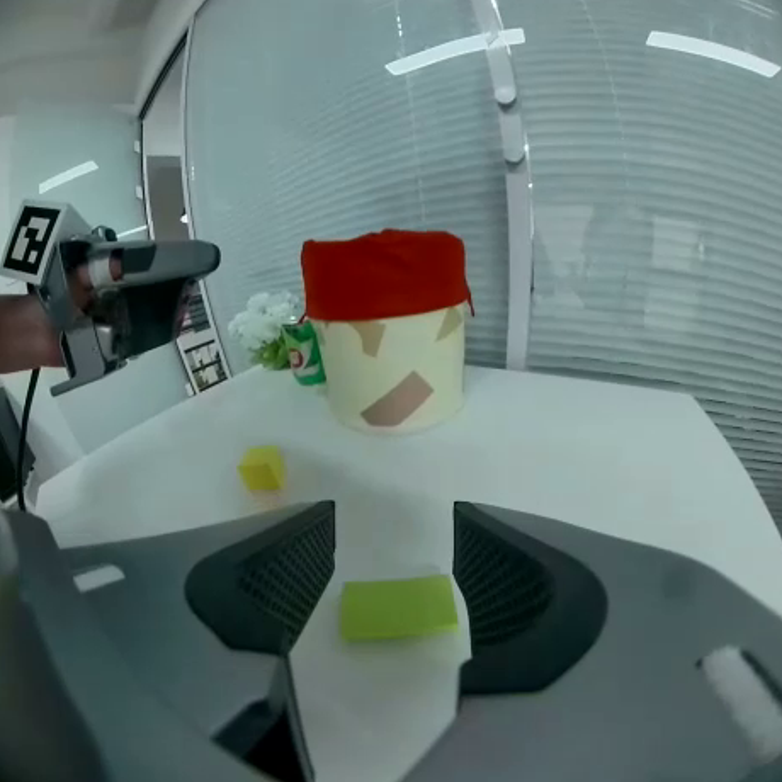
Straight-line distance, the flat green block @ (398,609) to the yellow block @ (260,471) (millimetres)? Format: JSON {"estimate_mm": 158}
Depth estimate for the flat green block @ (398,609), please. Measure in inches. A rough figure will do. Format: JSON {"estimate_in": 4}
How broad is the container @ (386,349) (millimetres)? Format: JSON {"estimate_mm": 150}
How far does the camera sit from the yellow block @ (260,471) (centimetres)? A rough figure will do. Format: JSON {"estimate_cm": 20}
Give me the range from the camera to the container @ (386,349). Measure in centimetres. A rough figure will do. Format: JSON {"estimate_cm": 23}
